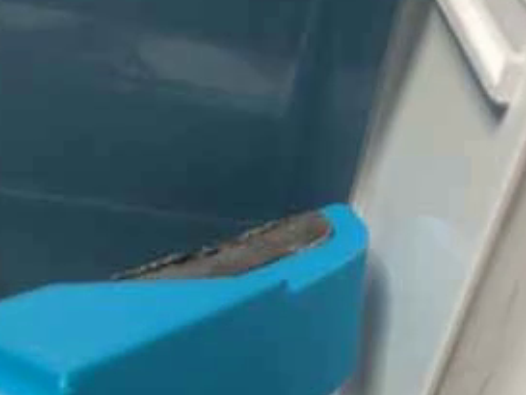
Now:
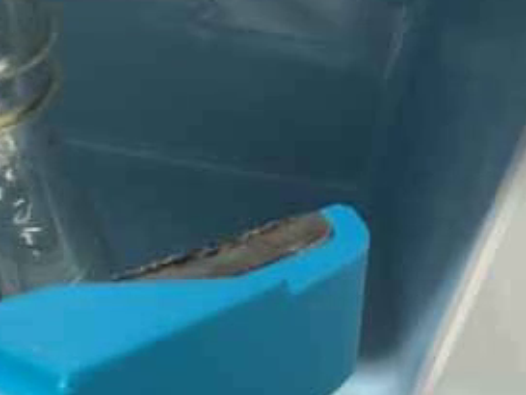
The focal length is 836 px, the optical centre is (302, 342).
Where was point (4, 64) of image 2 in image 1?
out of view
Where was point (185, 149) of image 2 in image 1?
[109, 191]
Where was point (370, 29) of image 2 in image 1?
[270, 77]
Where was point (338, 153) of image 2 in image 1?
[251, 190]
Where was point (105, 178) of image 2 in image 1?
[32, 219]
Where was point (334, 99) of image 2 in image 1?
[243, 141]
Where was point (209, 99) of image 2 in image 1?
[127, 144]
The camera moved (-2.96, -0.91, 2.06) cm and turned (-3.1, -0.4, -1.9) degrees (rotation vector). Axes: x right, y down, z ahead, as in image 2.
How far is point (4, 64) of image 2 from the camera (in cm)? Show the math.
Match in image 1: out of view, so can't triangulate
Depth ≈ 13.4 cm
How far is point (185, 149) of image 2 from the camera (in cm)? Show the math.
Match in image 1: (109, 191)
Lens distortion: small
Without the rotation = (109, 191) rotated by (3.1, 0.4, 1.9) degrees = (119, 138)
Shift in x = 119 − 185 = -66 px
Pixels from centre = 119 − 302 = -183 px
Depth = (focal length × move right − pixels from centre × move ahead) / shift = (836 × (-2.96) − (-183) × 2.06) / (-66) = (-2474.56 − (-376.98)) / (-66) = -2097.58 / (-66) = 31.8 cm
